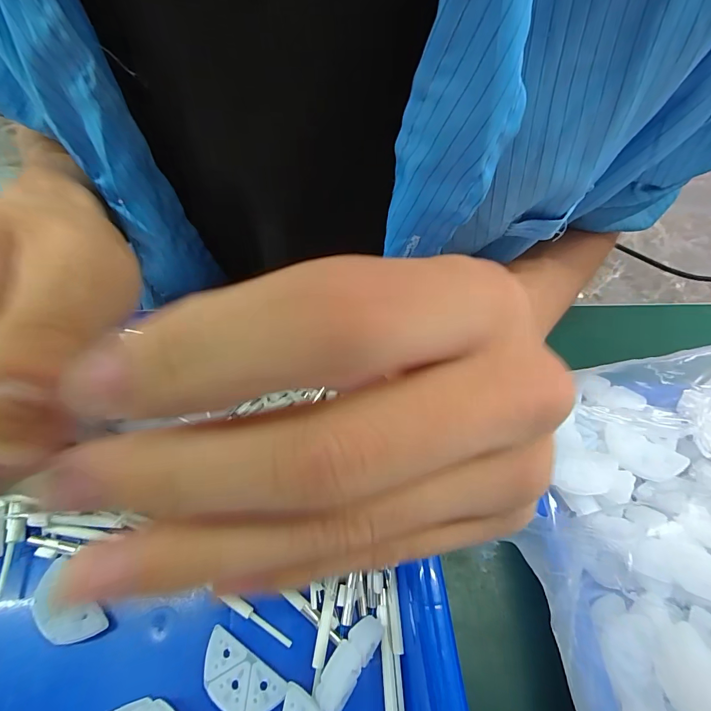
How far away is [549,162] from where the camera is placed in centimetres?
15.0

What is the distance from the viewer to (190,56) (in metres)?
0.15

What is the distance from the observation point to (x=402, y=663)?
0.16m

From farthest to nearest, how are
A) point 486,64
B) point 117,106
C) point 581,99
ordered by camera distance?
point 117,106 > point 581,99 > point 486,64

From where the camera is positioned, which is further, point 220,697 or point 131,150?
point 131,150

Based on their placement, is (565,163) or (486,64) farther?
(565,163)

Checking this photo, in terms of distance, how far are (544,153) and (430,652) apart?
0.667 feet

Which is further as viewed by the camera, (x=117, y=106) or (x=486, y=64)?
(x=117, y=106)

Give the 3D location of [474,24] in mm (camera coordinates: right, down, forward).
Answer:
(33, -90, 105)

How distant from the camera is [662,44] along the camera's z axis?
122 mm

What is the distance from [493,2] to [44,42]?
0.500 ft

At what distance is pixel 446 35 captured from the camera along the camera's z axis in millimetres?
110

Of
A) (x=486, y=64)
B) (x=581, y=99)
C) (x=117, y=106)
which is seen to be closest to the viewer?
(x=486, y=64)

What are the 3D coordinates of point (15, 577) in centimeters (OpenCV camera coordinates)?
(-16.1, 10.6, 17.4)

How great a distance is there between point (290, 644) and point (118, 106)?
0.24m

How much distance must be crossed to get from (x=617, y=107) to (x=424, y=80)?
7.3 centimetres

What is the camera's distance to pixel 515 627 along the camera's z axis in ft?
0.62

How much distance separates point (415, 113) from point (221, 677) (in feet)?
0.75

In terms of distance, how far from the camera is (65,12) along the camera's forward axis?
0.13 meters

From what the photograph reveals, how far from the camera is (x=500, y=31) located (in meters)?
0.10

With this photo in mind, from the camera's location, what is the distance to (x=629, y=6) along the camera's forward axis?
0.12 metres

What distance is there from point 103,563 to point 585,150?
196mm

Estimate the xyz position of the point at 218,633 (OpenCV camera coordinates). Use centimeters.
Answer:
(-5.9, 12.1, 15.8)
